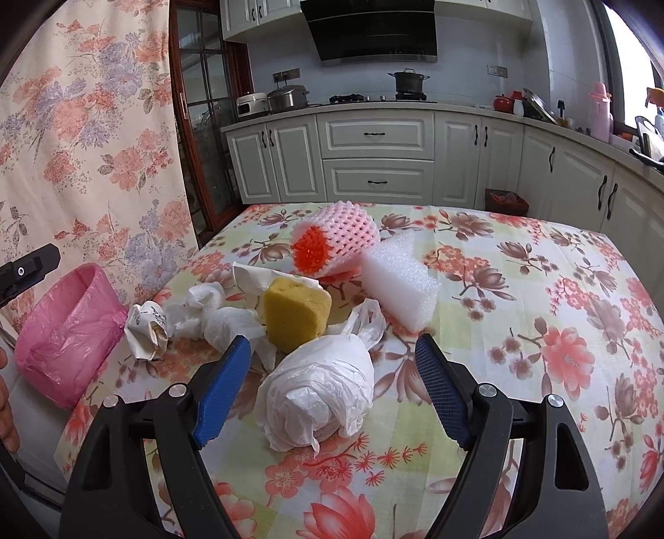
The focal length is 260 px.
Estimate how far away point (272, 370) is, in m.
0.201
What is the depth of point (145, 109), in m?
0.439
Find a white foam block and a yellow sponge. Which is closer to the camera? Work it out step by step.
White foam block: pixel (404, 289), depth ≈ 20.8 cm
Yellow sponge: pixel (296, 311), depth ≈ 18.1 cm
Depths: 18.1 < 20.8
Closer: yellow sponge
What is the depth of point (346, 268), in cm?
25.3
